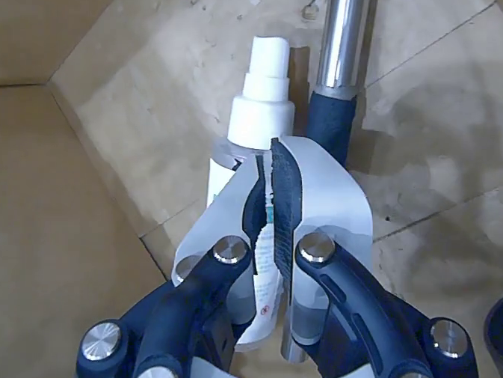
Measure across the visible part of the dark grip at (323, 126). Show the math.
Actual span ≈ 1.8 cm
Endpoints: (306, 123), (350, 132)
Span in pixels = sqrt((350 - 306)^2 + (132 - 123)^2) = 45 px
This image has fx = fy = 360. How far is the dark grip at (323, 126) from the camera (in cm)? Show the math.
Distance = focal length * actual span / span in pixels = 360 * 1.8 / 45 = 14.4 cm
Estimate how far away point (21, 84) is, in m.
0.20
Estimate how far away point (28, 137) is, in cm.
19.4
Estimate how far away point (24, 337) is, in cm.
15.0
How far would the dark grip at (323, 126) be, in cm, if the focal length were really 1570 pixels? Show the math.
Distance = focal length * actual span / span in pixels = 1570 * 1.8 / 45 = 62.8 cm
